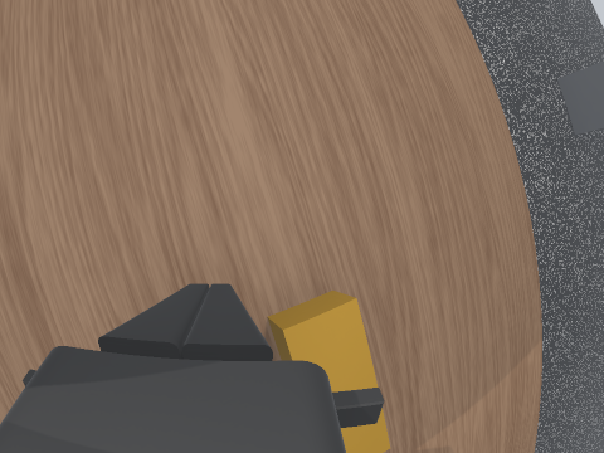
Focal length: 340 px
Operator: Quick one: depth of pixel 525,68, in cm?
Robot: Its depth is about 134.5 centimeters.
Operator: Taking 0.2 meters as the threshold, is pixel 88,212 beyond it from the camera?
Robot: no
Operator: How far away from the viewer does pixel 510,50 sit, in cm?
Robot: 130.3 centimeters or so.
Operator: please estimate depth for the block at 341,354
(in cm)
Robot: Its depth is about 13.4 centimeters.
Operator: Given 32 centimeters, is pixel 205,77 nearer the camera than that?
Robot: yes
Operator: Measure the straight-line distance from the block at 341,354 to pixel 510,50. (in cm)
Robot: I get 179.2 centimeters.
